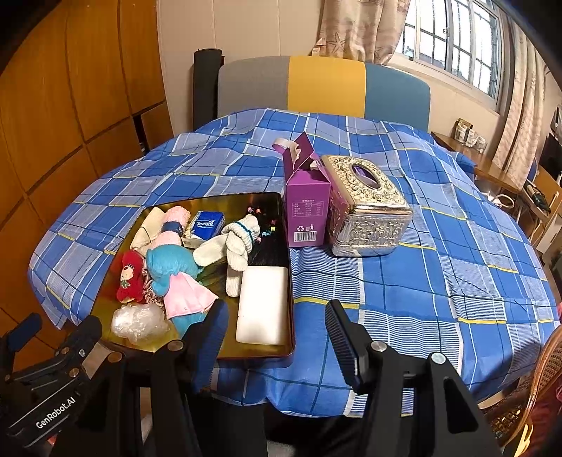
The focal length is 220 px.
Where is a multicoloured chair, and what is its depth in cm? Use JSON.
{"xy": [323, 84], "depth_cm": 80.7}
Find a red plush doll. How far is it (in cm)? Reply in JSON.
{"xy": [129, 278], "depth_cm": 26.0}
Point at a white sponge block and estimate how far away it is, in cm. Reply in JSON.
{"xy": [263, 306], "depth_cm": 24.6}
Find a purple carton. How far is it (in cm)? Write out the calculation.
Pixel: (307, 200)
Edge pixels: (283, 190), (331, 188)
Size in pixels = sqrt((331 - 283)^2 + (190 - 188)^2) = 48 px
Physical size ≈ 6.4 cm
Depth = focal length * physical size / size in pixels = 220 * 6.4 / 48 = 29.3 cm
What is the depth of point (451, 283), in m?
0.288
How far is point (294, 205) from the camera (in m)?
0.291
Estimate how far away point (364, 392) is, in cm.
6.2
